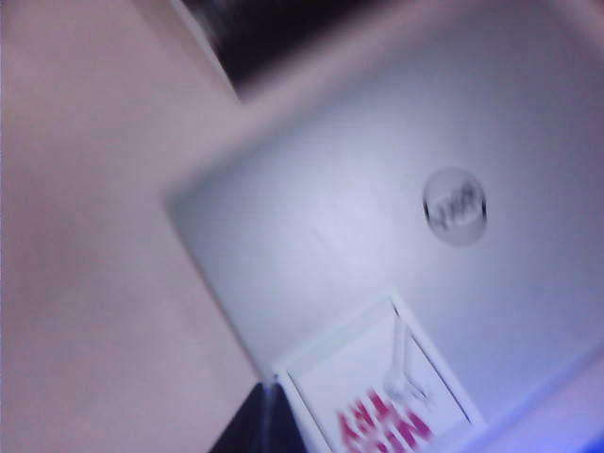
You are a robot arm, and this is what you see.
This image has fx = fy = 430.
Q1. From the spot at (436, 293), how far is the spot at (129, 19) in inches? Answer in a sentence.
A1. Between the spot at (436, 293) and the spot at (129, 19), the distance is 12.4 inches.

Q2. how far away is the spot at (444, 257) from the spot at (207, 264)
Report lengths in inches. Answer in a sentence.
A2. The vector from the spot at (207, 264) to the spot at (444, 257) has a length of 5.9 inches.

Q3. The spot at (588, 137): less than 6 inches from camera?
A3. No.

Q4. From where this photo was taken, how far away is the spot at (207, 264) in inches? Answer in a sentence.
A4. The camera sees the spot at (207, 264) at a depth of 10.8 inches.

Q5. Please determine how far apart the spot at (161, 305) and the spot at (589, 21) are. Report lengths in inches. Answer in a sentence.
A5. The real-world distance between the spot at (161, 305) and the spot at (589, 21) is approximately 14.6 inches.

Q6. Of the spot at (161, 305) and the spot at (129, 19), which sits deeper in the scene? Answer in a sentence.
A6. Looking at the spot at (161, 305) and the spot at (129, 19), the one further back is the spot at (129, 19).

